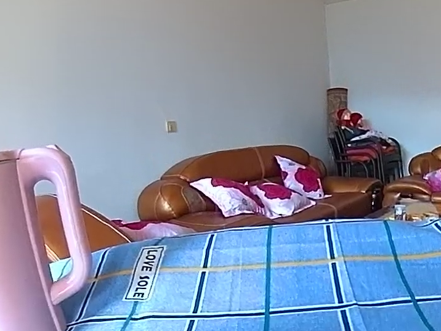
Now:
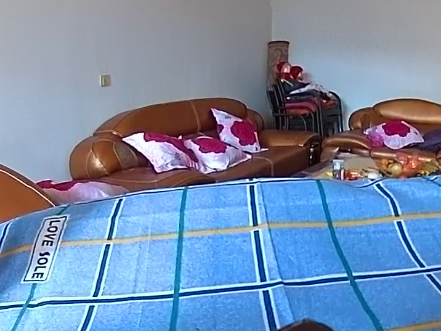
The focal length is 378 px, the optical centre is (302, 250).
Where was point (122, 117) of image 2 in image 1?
[189, 162]
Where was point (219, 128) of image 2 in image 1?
[283, 175]
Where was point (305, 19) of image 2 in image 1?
[362, 66]
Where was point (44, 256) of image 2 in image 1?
[143, 279]
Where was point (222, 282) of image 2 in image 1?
[306, 303]
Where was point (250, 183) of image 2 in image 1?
[326, 223]
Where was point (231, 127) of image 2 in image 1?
[295, 174]
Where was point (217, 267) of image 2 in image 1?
[301, 292]
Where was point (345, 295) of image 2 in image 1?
[409, 313]
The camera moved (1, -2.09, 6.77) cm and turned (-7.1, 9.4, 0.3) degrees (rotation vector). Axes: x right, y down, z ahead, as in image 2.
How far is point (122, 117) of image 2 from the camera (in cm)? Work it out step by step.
Match in image 1: (189, 162)
Lens distortion: too large to triangulate
Estimated depth ≈ 233.1 cm
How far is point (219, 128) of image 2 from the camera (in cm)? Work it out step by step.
Match in image 1: (283, 175)
Lens distortion: too large to triangulate
Estimated depth ≈ 292.3 cm
